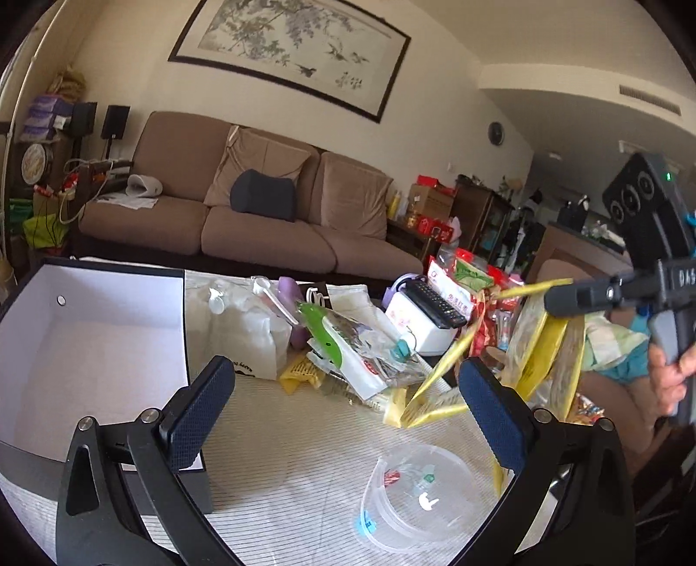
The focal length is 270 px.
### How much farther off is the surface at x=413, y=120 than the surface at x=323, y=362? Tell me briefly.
1.7 m farther.

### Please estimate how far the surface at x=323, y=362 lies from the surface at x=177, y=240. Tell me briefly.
Roughly 0.9 m in a straight line.

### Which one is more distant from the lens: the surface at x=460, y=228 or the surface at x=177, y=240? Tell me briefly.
the surface at x=460, y=228

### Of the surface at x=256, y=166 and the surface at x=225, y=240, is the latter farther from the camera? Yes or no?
no

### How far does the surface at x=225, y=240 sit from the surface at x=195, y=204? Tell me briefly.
It comes to 0.4 m.

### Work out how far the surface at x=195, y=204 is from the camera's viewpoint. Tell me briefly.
The depth is 1.2 m.

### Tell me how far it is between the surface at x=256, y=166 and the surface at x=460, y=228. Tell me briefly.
Somewhere around 2.0 m.

